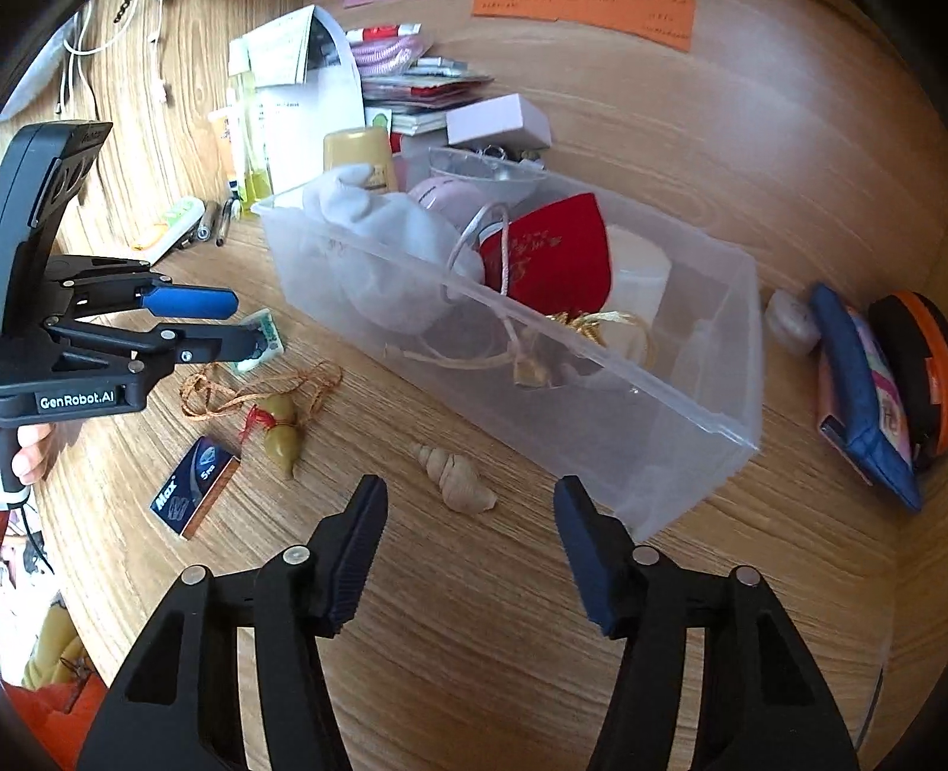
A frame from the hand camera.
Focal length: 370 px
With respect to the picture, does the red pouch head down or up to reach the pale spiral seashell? Down
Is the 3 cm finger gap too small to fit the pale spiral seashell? No
